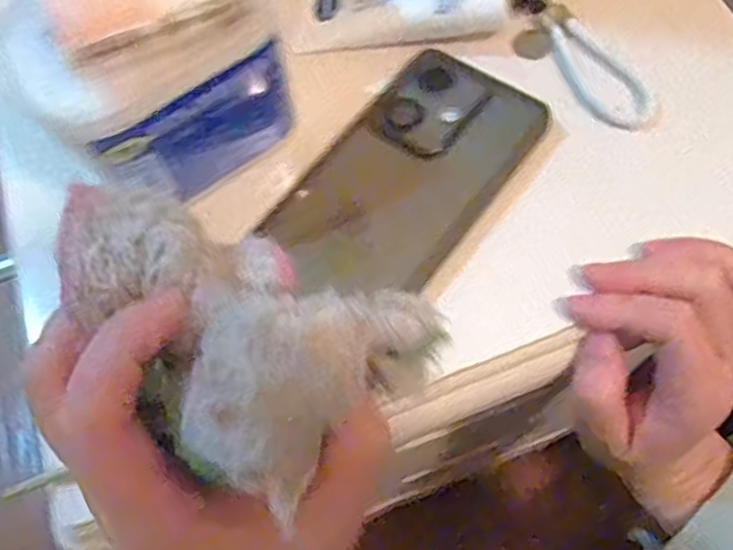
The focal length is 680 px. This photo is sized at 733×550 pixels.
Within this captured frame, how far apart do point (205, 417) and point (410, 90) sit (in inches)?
8.25

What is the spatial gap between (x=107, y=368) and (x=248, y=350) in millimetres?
37

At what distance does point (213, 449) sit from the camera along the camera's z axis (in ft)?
0.581

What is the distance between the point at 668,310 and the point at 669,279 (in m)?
0.013

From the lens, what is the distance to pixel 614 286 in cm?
28.3

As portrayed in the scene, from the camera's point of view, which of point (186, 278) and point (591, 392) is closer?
point (186, 278)

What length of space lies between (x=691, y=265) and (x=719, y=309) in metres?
0.021

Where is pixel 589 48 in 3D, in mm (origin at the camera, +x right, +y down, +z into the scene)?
(115, -117, 345)

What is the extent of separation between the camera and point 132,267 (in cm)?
19.0

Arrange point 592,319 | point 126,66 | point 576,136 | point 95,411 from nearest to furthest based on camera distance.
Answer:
point 95,411 → point 126,66 → point 592,319 → point 576,136

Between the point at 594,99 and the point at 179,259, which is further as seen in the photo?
the point at 594,99

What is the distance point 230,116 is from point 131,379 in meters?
0.162

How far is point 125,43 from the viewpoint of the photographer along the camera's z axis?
0.247 m

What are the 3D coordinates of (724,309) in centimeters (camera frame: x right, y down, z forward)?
(14.9, 1.5, 27.6)

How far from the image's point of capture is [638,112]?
32.5cm

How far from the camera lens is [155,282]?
189mm

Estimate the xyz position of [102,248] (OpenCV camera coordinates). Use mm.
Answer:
(-73, -7, 189)

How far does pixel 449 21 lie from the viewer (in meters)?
0.340

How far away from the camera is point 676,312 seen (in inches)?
10.67

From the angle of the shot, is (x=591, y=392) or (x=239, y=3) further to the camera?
(x=591, y=392)

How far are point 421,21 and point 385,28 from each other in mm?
20

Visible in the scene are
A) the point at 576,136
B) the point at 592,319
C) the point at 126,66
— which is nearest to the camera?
the point at 126,66

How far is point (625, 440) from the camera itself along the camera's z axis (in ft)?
0.969
